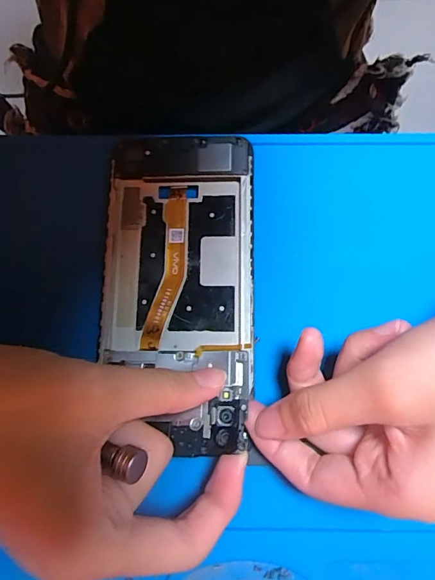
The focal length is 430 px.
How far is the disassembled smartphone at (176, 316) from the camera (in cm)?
19.7
